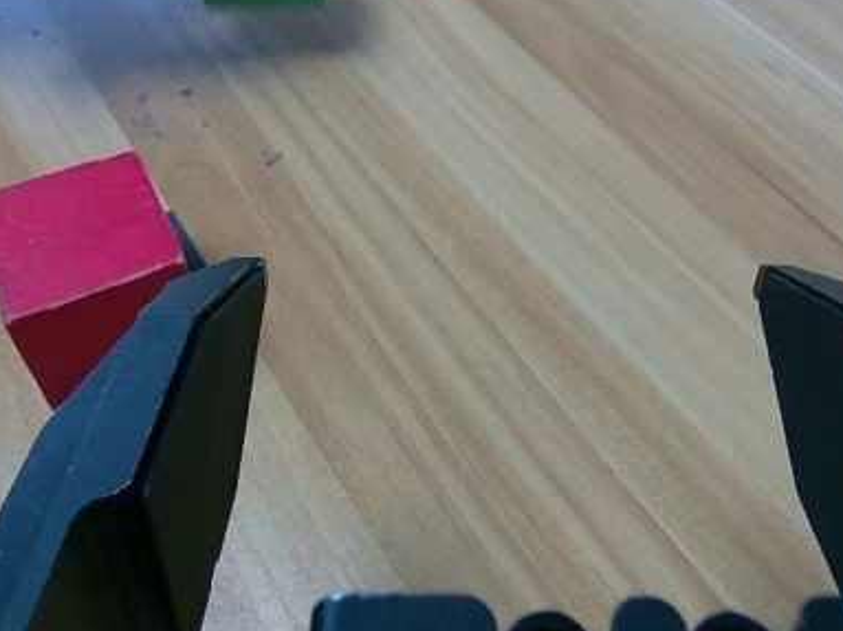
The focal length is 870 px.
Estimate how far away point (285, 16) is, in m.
0.318
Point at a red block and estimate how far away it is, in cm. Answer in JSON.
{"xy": [82, 249], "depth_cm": 19.5}
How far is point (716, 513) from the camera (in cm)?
20.0
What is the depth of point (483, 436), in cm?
21.1
